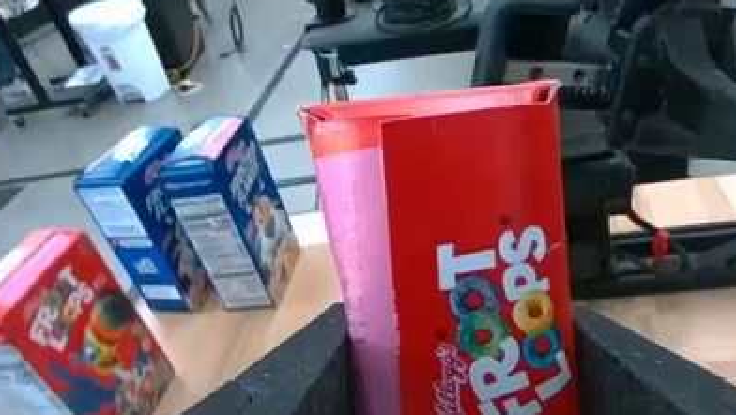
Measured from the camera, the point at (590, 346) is 88 mm away.
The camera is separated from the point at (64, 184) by 3216 mm.
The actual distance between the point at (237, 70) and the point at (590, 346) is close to 4118 mm.
